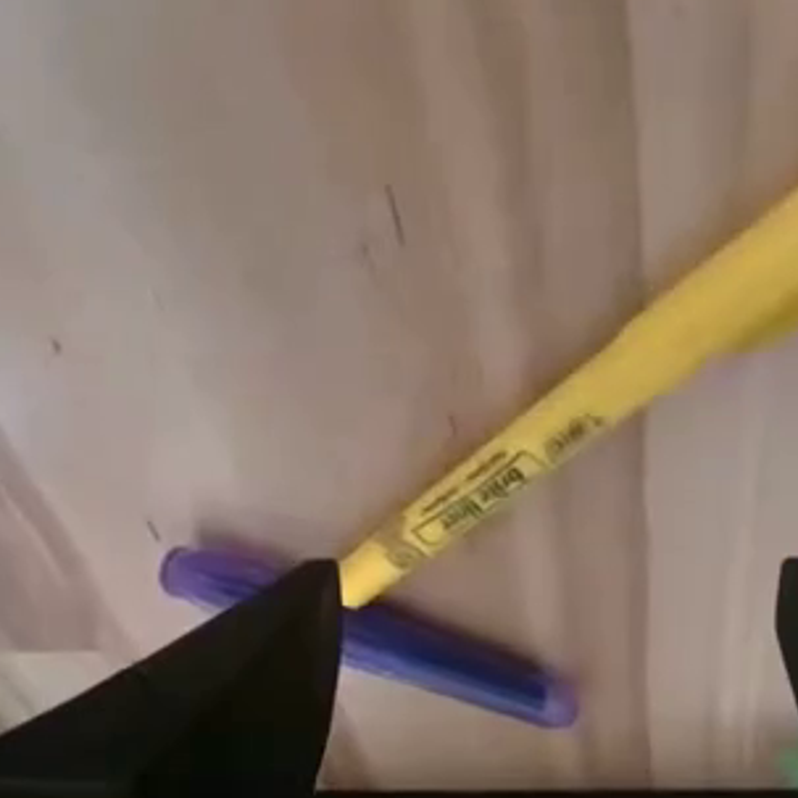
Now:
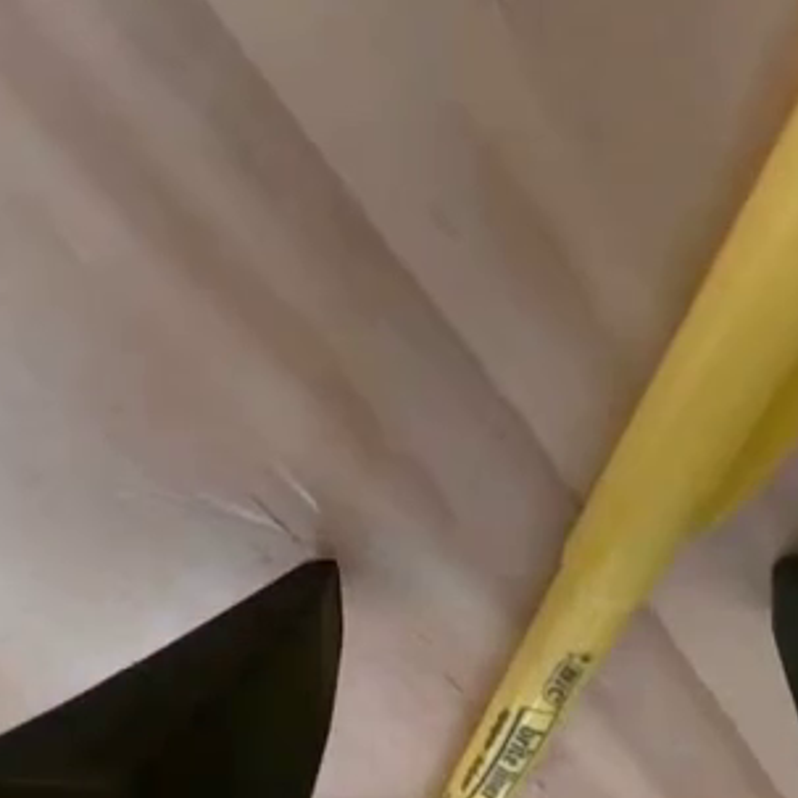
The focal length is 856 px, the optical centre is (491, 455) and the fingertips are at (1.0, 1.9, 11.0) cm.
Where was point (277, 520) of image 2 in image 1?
[396, 215]
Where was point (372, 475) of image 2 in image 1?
[499, 212]
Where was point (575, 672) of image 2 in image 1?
[582, 432]
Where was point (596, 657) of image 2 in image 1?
[606, 423]
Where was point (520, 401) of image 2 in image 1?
[646, 199]
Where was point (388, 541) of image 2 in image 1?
[477, 268]
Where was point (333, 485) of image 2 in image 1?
[462, 207]
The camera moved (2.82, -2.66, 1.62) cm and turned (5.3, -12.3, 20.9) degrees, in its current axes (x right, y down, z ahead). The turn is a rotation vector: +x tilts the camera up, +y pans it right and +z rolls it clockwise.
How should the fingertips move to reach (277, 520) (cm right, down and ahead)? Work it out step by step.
Match in image 1: (396, 215)
Lens distortion: small
Corrected for the turn = (396, 215) rotated by (-5.3, 12.3, -20.9) degrees = (513, 314)
Parallax in x = 513 - 277 = 236 px
Pixels from centre = 513 - 491 = 22 px
Depth = (focal length * move right - pixels from centre * move ahead) / parallax = (856 * 2.82 - 22 * 1.62) / 236 = (2413.92 - 35.64) / 236 = 2378.28 / 236 = 10.1 cm
Right of the camera = (x - centre x) * depth / focal length = (277 - 491) * 10.1 / 856 = -2.5 cm
Down from the camera = (y - centre y) * depth / focal length = (520 - 455) * 10.1 / 856 = 0.8 cm
Offset = (right, down, depth) - fingertips = (-2.5, 0.8, 10.1) - (1.0, 1.9, 11.0) = (-3.5, -1.1, -0.9) cm
Is that point where the fingertips would close? maybe
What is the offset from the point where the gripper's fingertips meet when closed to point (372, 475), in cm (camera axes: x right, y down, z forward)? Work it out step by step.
Match in image 1: (499, 212)
Lens distortion: small
Corrected for the turn = (499, 212) rotated by (-5.3, 12.3, -20.9) degrees = (606, 271)
Parallax in x = 606 - 372 = 234 px
Pixels from centre = 606 - 491 = 115 px
Depth = (focal length * move right - pixels from centre * move ahead) / parallax = (856 * 2.82 - 115 * 1.62) / 234 = (2413.92 - 186.3) / 234 = 2227.62 / 234 = 9.5 cm
Right of the camera = (x - centre x) * depth / focal length = (372 - 491) * 9.5 / 856 = -1.3 cm
Down from the camera = (y - centre y) * depth / focal length = (475 - 455) * 9.5 / 856 = 0.2 cm
Offset = (right, down, depth) - fingertips = (-1.3, 0.2, 9.5) - (1.0, 1.9, 11.0) = (-2.3, -1.7, -1.5) cm
Is that point where the fingertips would close? no
